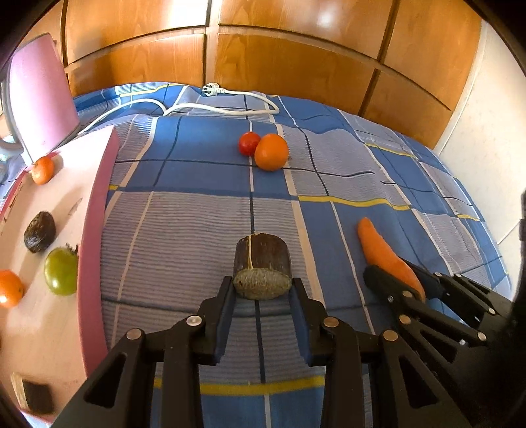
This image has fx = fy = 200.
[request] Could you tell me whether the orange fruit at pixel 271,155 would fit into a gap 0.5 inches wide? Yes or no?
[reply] no
